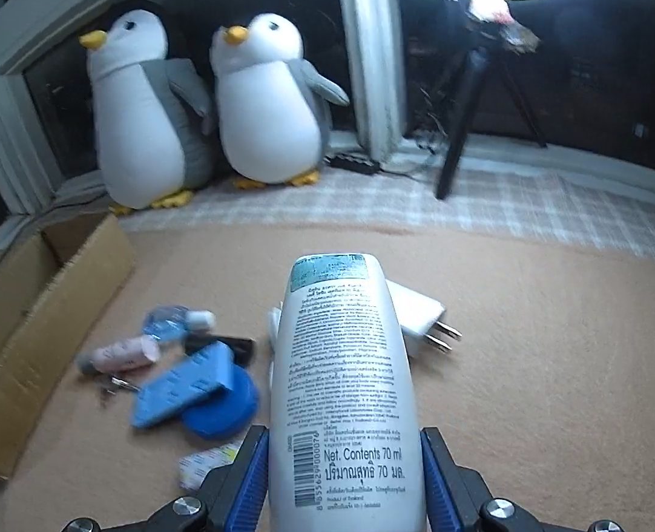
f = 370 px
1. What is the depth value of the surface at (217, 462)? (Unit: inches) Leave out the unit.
6.9
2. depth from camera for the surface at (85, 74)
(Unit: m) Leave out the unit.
0.504
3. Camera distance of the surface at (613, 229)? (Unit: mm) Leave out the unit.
311
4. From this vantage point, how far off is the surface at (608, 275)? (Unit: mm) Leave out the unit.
258
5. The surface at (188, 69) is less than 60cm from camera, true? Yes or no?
Yes
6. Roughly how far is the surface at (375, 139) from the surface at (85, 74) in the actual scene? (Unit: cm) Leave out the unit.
52.8
